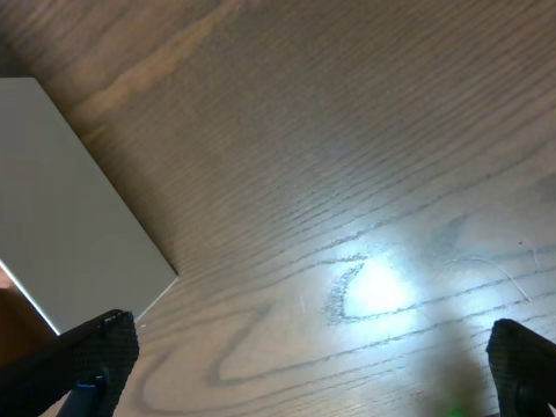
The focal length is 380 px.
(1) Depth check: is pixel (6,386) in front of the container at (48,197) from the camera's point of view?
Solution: yes
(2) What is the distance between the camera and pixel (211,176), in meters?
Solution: approximately 0.278m
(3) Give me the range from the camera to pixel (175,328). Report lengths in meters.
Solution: approximately 0.339m
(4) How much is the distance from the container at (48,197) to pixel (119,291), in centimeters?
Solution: approximately 7.6cm
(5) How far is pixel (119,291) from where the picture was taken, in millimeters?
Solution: approximately 265mm
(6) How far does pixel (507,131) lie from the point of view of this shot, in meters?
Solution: approximately 0.214m
